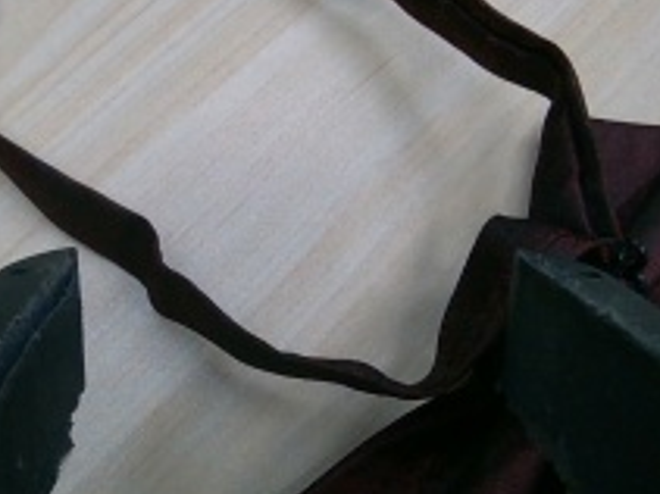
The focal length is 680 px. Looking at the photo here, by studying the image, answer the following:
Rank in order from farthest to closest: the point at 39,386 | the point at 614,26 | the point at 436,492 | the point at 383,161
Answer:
the point at 614,26, the point at 383,161, the point at 436,492, the point at 39,386

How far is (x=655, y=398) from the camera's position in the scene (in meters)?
0.071

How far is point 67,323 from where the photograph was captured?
87 mm

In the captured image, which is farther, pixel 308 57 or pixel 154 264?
pixel 308 57

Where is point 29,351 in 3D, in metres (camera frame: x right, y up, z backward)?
(-0.034, -0.012, -0.073)

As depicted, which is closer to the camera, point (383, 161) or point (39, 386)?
point (39, 386)

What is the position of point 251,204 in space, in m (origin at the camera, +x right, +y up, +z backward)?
(-0.018, 0.009, -0.149)

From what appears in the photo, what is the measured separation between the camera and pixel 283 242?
0.146 m

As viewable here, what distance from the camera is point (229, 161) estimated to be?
153 millimetres

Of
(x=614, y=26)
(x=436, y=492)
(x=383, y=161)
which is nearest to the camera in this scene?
(x=436, y=492)

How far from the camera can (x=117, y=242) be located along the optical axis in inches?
5.42

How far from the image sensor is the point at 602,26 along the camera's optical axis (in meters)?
0.182

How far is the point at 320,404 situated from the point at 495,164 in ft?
0.226

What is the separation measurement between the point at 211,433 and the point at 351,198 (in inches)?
2.33

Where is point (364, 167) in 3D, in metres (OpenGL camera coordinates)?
(0.007, 0.018, -0.156)

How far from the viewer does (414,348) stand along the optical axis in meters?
0.140

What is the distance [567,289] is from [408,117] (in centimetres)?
8.7

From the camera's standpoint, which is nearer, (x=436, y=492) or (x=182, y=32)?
(x=436, y=492)

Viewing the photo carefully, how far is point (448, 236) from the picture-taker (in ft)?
0.497

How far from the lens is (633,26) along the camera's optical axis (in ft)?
0.602

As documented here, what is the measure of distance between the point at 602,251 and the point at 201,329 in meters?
0.072

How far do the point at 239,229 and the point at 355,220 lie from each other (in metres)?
0.025
